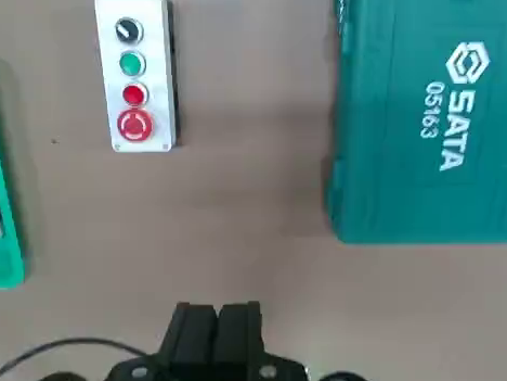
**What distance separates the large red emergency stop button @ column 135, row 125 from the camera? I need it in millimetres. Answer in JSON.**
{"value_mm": 475}

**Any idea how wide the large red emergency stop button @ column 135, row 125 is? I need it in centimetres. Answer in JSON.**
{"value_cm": 4}

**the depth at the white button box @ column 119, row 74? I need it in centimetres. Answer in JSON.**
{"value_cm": 46}

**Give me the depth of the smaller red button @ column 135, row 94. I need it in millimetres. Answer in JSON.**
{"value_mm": 463}

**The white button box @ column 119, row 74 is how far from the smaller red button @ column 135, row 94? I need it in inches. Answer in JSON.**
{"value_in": 1}

